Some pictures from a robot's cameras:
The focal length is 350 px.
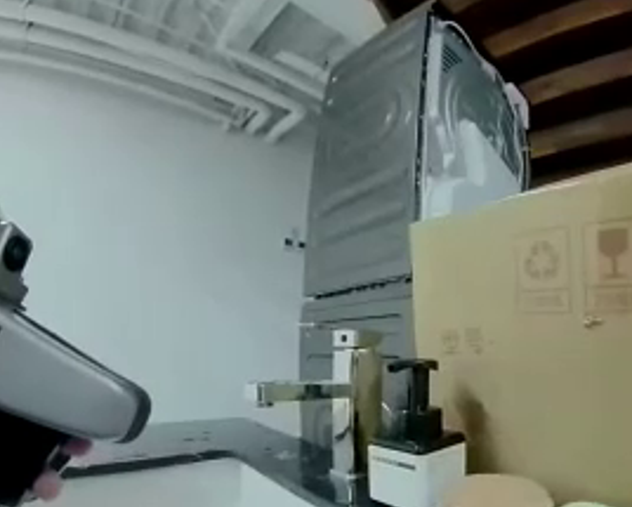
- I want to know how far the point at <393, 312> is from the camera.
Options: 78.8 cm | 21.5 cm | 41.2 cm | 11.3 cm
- 78.8 cm
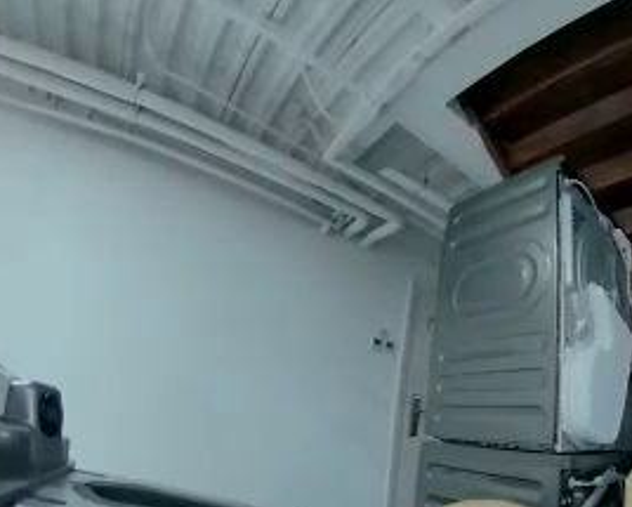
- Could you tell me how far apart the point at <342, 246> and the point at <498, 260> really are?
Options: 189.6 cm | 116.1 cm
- 189.6 cm
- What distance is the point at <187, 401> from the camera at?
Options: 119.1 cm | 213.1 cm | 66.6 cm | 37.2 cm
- 213.1 cm
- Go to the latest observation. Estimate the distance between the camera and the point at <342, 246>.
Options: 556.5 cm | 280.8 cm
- 280.8 cm
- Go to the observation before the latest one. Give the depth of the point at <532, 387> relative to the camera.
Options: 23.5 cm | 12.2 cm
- 23.5 cm
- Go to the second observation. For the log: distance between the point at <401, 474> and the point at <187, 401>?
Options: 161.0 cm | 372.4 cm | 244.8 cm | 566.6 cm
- 161.0 cm
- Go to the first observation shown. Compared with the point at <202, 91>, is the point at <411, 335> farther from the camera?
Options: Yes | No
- No
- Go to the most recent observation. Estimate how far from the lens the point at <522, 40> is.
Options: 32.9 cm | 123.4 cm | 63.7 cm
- 123.4 cm
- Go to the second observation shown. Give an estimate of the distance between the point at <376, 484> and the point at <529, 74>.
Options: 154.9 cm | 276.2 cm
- 276.2 cm
